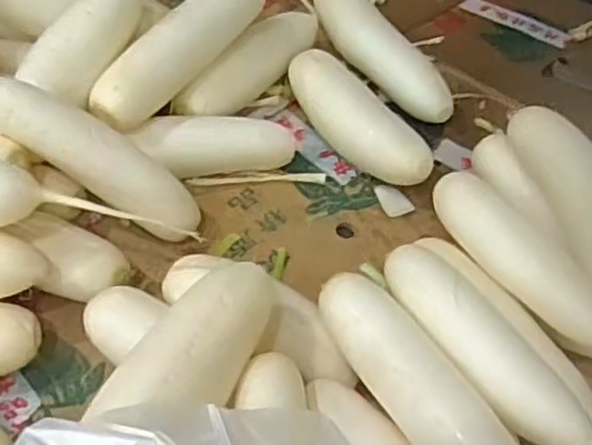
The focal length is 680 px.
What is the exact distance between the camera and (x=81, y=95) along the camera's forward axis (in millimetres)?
663

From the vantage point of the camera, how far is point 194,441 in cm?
43.9

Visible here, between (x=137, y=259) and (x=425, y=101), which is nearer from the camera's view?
(x=137, y=259)

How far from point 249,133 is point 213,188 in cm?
7.3

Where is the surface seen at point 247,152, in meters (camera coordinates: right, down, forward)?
(-0.050, -0.073, 0.708)

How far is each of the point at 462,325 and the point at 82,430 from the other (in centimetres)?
27.6

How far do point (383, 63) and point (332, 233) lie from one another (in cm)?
23.2

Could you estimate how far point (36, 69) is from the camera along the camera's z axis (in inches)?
25.50

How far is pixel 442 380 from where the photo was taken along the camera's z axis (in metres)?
0.49

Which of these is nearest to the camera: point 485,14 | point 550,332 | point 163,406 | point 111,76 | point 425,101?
point 163,406

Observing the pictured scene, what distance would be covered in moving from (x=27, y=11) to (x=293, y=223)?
373 mm

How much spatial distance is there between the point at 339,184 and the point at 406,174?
9.1cm

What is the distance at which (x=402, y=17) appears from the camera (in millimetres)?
934

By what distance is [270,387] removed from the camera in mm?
484

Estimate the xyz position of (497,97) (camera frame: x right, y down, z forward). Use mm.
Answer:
(249, -154, 822)

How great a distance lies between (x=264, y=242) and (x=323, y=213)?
0.07 m

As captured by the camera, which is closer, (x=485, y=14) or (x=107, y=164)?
(x=107, y=164)

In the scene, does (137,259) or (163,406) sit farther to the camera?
(137,259)

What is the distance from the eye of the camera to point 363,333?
51.6cm

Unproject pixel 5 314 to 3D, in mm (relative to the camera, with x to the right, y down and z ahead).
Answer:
(-236, 75, 568)

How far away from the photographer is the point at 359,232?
697 millimetres

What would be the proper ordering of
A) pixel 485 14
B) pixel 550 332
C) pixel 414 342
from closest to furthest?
pixel 414 342, pixel 550 332, pixel 485 14

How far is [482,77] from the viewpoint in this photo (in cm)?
87.3
